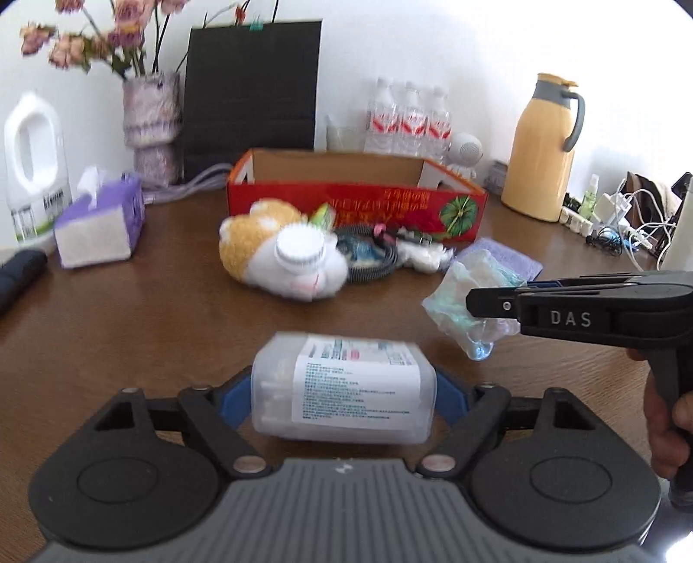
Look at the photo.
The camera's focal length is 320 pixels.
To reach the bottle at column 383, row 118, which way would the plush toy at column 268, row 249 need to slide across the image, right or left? right
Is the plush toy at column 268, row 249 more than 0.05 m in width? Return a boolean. true
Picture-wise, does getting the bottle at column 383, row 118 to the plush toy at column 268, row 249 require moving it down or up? down
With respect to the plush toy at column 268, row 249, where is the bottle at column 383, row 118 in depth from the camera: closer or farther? farther
